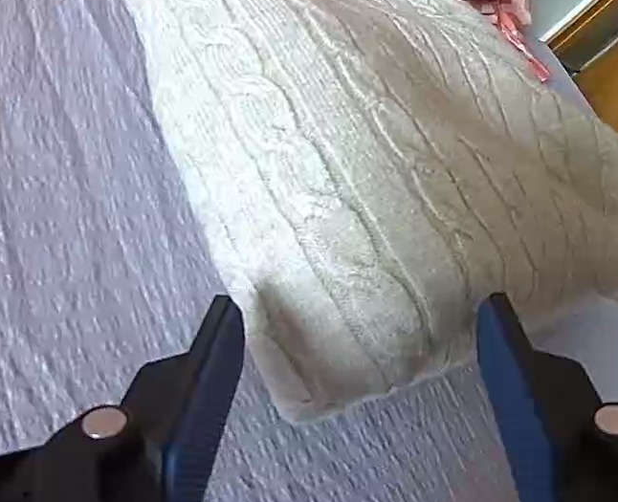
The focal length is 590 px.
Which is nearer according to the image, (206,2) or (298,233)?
(298,233)

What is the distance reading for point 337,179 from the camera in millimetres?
142

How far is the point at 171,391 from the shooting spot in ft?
0.294

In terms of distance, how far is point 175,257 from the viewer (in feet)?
0.522

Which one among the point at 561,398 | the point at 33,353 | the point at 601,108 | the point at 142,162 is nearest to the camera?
the point at 561,398

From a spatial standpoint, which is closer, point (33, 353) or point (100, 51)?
point (33, 353)

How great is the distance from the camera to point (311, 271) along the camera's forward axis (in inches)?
5.37

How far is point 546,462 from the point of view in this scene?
0.075m

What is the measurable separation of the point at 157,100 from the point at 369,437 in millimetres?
118

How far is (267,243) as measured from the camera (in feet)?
0.461

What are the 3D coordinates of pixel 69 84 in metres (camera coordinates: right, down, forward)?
(-0.074, -0.048, 0.163)

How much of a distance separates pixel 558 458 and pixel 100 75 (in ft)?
0.542

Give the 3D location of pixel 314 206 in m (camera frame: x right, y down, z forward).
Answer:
(0.001, -0.011, 0.140)

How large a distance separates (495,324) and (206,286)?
8.3 cm

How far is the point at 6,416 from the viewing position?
10.9cm

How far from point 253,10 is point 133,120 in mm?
50

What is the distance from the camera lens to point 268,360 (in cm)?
14.0
